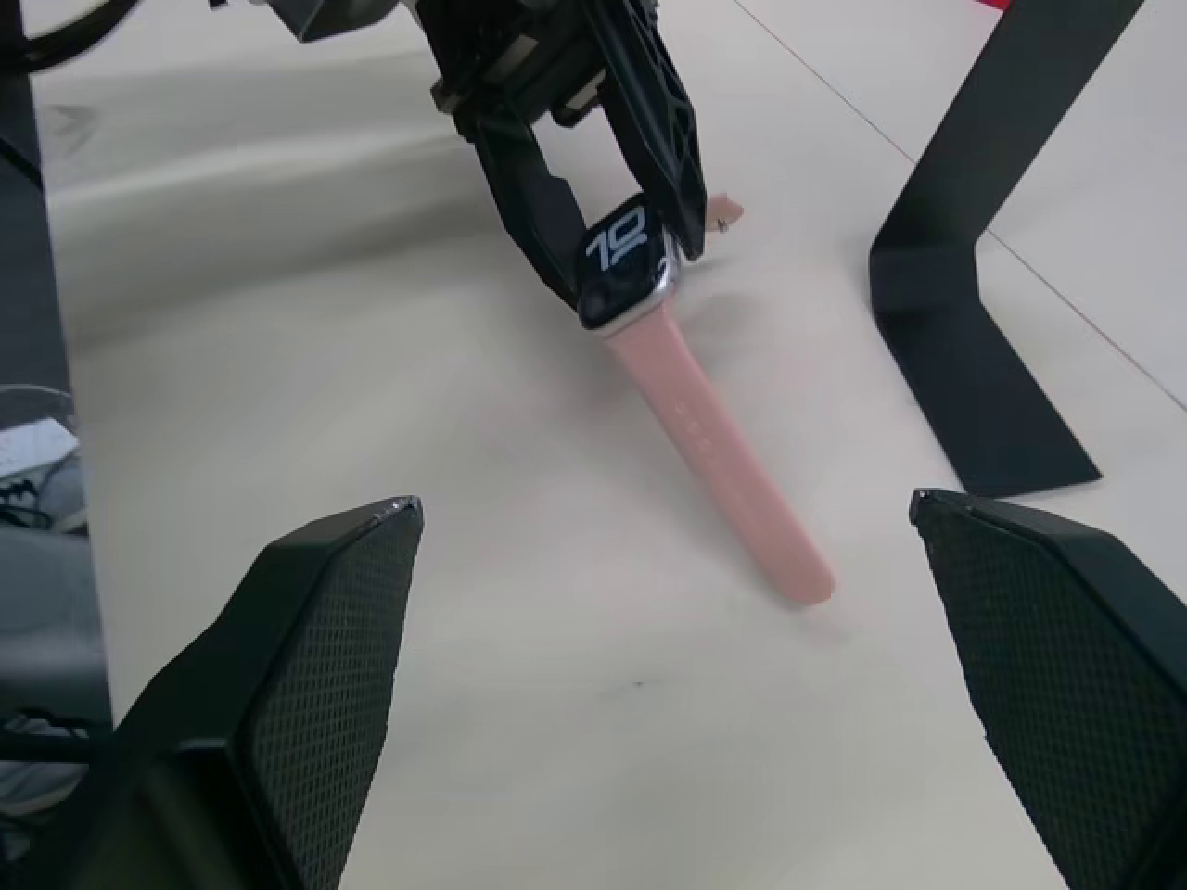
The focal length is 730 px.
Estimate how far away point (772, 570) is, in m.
0.222
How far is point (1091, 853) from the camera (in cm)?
6.7
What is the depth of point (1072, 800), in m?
0.069
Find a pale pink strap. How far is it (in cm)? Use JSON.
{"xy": [650, 347], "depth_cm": 19.4}
